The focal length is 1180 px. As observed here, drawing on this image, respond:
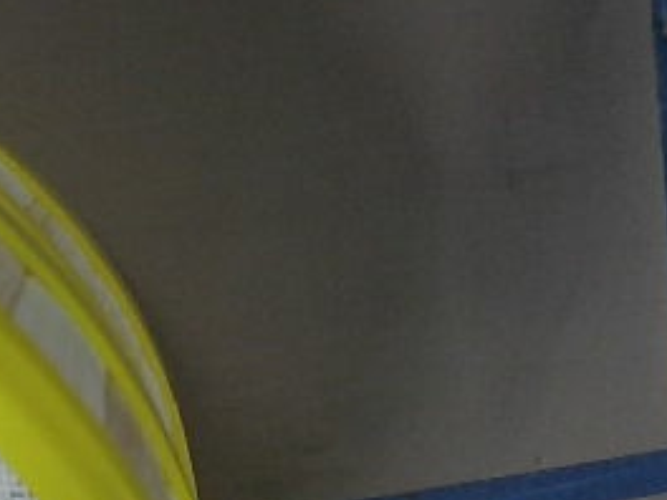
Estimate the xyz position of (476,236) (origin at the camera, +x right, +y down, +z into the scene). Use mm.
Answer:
(29, -3, 249)

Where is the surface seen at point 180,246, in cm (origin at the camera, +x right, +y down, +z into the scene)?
(-3.1, -0.1, 24.0)

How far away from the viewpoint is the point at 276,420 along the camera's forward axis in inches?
9.77

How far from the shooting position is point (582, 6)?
0.247 metres

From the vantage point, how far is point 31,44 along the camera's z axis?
0.230 metres

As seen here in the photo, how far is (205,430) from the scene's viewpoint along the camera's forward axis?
24.6cm

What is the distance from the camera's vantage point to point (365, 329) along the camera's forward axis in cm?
24.8

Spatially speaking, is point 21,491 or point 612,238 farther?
point 612,238

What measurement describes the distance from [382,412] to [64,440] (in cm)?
14.5

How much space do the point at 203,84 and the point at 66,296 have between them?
0.297 feet

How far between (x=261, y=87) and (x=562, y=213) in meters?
0.067

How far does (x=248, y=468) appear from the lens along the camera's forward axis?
24.9cm

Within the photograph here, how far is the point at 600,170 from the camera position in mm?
252

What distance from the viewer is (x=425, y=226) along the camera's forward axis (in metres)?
0.248

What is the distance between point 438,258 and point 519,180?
22 millimetres

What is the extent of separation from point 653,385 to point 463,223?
0.179ft

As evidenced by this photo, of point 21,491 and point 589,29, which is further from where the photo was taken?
point 589,29

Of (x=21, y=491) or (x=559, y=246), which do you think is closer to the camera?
(x=21, y=491)

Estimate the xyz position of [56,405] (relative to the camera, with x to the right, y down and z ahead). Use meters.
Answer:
(-0.027, 0.015, 0.112)

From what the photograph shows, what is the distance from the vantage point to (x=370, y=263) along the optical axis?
0.247 meters

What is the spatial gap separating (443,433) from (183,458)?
0.187 ft
